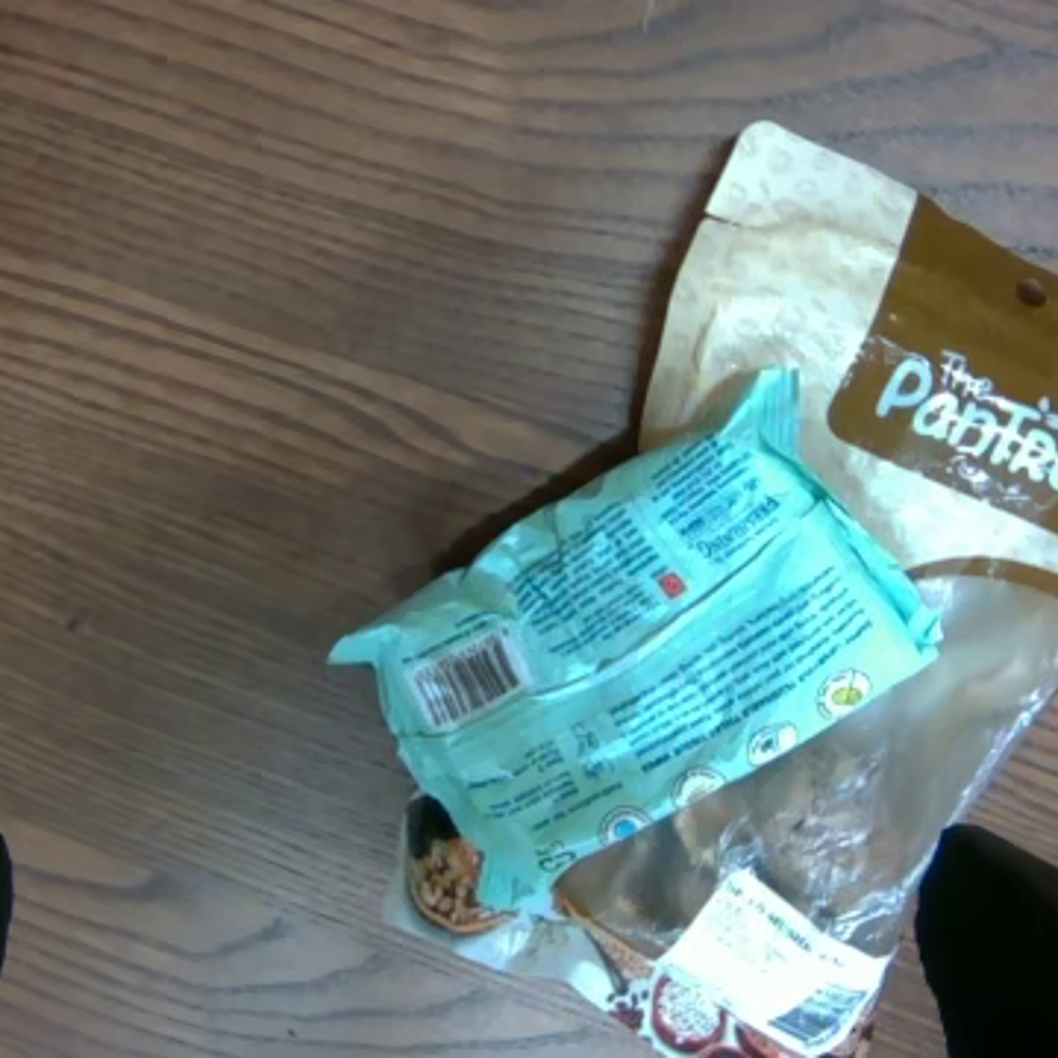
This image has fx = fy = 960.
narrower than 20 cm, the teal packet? Yep
